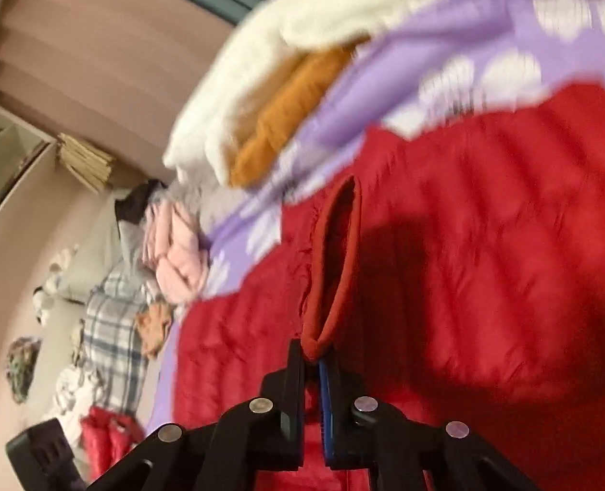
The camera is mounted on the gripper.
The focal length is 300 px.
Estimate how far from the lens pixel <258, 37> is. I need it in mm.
The camera is 406 millimeters from pixel <258, 37>.

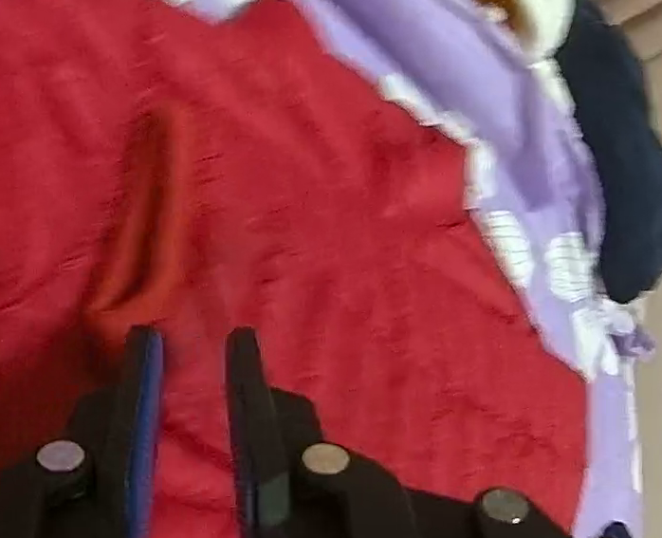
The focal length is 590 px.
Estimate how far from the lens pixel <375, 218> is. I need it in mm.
The camera is 310 millimeters from pixel <375, 218>.

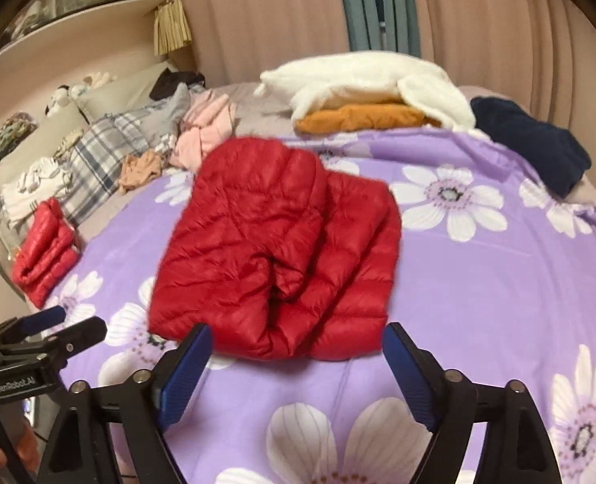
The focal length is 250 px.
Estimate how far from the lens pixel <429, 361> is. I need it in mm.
The camera is 73 millimeters from pixel <429, 361>.

